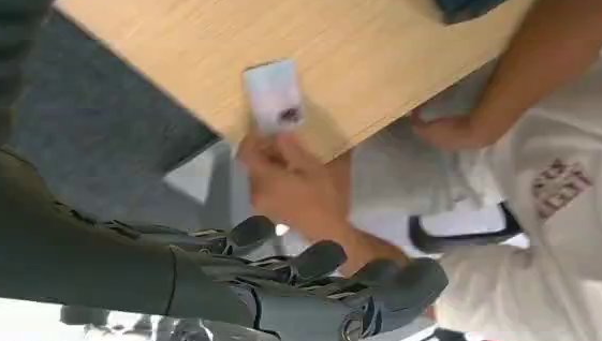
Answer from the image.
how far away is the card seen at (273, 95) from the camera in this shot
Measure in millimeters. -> 515 millimeters
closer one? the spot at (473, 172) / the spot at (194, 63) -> the spot at (194, 63)
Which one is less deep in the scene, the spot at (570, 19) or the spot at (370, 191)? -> the spot at (570, 19)
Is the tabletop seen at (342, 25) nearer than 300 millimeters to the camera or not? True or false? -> false
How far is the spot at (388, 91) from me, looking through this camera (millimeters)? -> 554 millimeters
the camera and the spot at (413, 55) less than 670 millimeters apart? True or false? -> true
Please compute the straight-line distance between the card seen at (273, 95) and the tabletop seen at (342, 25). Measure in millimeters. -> 109 millimeters
